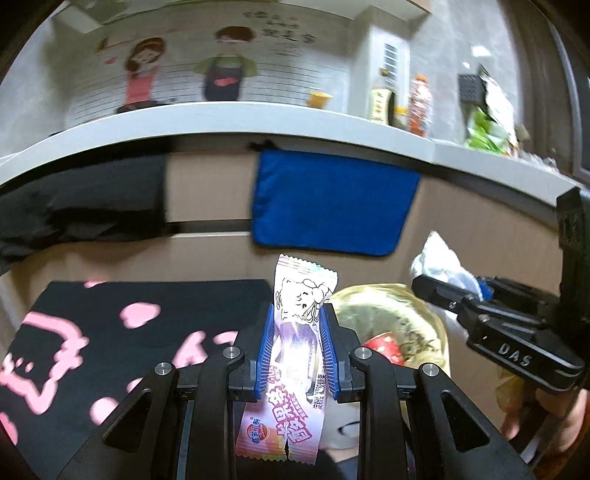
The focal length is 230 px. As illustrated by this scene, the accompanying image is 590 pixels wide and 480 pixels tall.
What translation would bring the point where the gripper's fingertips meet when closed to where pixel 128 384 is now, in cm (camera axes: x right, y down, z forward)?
(-22.1, 14.3, 6.7)

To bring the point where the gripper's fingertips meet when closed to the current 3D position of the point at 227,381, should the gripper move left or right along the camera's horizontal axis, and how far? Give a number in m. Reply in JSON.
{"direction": "left", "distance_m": 0.022}

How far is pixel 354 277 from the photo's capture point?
533 millimetres

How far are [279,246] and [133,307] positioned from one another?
0.307m

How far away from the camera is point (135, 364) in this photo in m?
0.229

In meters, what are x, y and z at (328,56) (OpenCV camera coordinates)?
(0.142, -0.847, 0.721)

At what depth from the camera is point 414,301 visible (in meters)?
0.384

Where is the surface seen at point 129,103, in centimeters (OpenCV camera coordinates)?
(-69.3, -60.5, 60.0)

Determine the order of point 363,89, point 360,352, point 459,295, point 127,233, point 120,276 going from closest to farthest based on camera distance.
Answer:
1. point 360,352
2. point 459,295
3. point 127,233
4. point 120,276
5. point 363,89

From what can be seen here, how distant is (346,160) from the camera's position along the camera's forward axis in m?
0.399

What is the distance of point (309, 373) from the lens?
99 mm

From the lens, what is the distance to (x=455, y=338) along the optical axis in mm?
383

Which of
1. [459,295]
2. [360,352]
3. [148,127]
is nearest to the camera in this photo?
[360,352]

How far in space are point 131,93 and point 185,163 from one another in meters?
0.750

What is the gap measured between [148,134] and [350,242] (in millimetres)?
442

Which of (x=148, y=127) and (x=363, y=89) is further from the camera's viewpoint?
(x=363, y=89)

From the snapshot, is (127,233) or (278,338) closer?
(278,338)

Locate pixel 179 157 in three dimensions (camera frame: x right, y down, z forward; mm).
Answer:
(-197, -157, 326)

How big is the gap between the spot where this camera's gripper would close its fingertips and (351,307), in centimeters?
30.2

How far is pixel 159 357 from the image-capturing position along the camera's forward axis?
25.2cm

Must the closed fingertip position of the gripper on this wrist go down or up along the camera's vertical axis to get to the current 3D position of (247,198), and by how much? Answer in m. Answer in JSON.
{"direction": "up", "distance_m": 0.126}

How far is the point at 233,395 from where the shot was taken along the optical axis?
0.063 m

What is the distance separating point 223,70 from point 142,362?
3.194 ft

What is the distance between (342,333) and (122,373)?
31.4 centimetres

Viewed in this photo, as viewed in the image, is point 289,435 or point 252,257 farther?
point 252,257

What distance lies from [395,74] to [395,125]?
12.72 inches

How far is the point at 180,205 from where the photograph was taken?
36.1 centimetres
